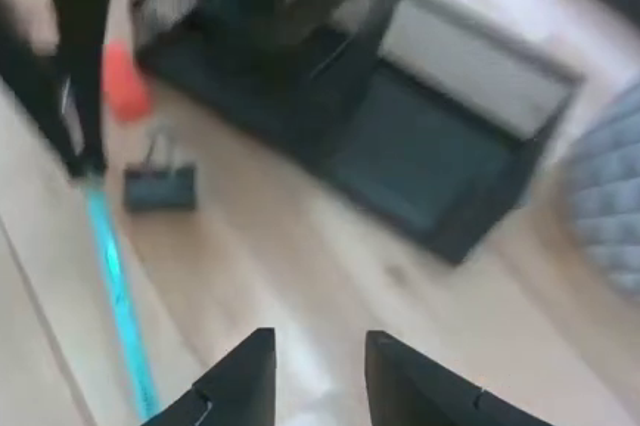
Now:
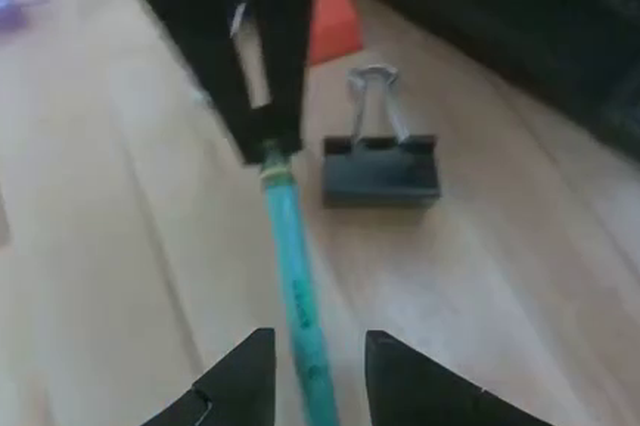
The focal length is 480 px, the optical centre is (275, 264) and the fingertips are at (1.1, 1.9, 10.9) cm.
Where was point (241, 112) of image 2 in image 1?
[67, 149]
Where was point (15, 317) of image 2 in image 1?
out of view
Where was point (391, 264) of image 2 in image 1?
[174, 249]
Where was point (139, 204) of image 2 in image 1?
out of view
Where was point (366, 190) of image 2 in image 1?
[152, 199]
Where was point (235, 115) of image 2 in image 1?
[65, 151]
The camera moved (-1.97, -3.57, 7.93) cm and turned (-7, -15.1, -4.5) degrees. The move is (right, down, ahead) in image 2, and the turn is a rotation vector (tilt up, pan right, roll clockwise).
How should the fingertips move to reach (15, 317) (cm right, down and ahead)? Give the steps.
Match in image 1: out of view, so can't triangulate
Estimated depth: about 14.1 cm
Right of the camera = (x - centre x) * depth / focal length = (15 - 275) * 14.1 / 480 = -7.6 cm
Down from the camera = (y - centre y) * depth / focal length = (317 - 264) * 14.1 / 480 = 1.6 cm
Offset = (right, down, depth) - fingertips = (-7.6, 1.6, 14.1) - (1.1, 1.9, 10.9) = (-8.7, -0.3, 3.2) cm
Between the fingers? no
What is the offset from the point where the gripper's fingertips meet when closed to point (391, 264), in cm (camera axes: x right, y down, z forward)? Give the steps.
Match in image 1: (174, 249)
Lens distortion: small
Corrected for the turn = (174, 249) rotated by (7, 15.1, 4.5) degrees = (305, 187)
Shift in x = 305 - 391 = -86 px
Pixels from centre = 305 - 275 = 30 px
Depth = (focal length * move right - pixels from centre * move ahead) / shift = (480 * (-1.97) - 30 * 7.93) / (-86) = (-945.6 - 237.9) / (-86) = -1183.5 / (-86) = 13.8 cm
Right of the camera = (x - centre x) * depth / focal length = (391 - 275) * 13.8 / 480 = 3.3 cm
Down from the camera = (y - centre y) * depth / focal length = (264 - 264) * 13.8 / 480 = 0.0 cm
Offset = (right, down, depth) - fingertips = (3.3, 0.0, 13.8) - (1.1, 1.9, 10.9) = (2.2, -1.9, 2.9) cm
Between the fingers? no
